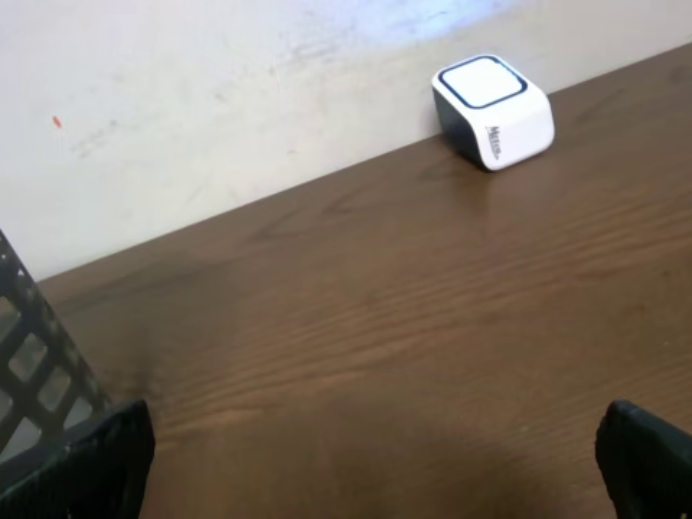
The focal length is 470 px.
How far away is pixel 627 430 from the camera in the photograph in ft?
0.270

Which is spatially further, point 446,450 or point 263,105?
point 263,105

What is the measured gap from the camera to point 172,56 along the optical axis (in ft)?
1.690

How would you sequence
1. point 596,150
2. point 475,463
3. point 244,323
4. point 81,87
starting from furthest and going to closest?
point 81,87 → point 596,150 → point 244,323 → point 475,463

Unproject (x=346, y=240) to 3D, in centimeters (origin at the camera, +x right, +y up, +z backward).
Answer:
(0.2, 1.9, -46.8)

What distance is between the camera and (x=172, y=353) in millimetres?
404

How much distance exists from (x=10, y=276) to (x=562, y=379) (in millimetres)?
297

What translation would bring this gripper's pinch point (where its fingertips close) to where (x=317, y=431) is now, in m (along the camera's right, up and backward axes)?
(-0.021, -0.074, -0.199)

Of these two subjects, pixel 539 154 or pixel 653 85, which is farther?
pixel 653 85

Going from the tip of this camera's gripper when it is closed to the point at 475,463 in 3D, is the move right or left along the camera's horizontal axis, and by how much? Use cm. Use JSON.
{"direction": "right", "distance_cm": 6.5}

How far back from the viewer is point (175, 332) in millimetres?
429

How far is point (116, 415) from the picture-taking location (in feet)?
0.299

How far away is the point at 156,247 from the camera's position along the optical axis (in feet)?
1.932

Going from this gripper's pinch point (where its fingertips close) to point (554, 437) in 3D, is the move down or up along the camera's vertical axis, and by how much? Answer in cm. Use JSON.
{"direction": "down", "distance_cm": 6.1}

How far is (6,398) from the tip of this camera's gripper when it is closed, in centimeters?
19.6

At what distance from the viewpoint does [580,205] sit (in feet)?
1.308

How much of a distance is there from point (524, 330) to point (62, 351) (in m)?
0.274

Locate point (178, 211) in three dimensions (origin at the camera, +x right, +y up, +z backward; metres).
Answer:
(-0.210, 0.061, -0.601)

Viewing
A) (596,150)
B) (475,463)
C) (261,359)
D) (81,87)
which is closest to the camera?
(475,463)

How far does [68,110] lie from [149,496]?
1.394 ft

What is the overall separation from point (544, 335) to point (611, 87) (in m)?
0.443

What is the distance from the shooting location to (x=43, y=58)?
0.495 meters

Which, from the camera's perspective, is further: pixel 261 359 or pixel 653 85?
pixel 653 85

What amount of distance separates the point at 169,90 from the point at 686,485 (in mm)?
570

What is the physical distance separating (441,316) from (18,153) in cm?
50.1

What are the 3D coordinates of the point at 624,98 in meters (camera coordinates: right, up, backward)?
(0.335, 0.193, -0.541)

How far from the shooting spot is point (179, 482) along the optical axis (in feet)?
0.967
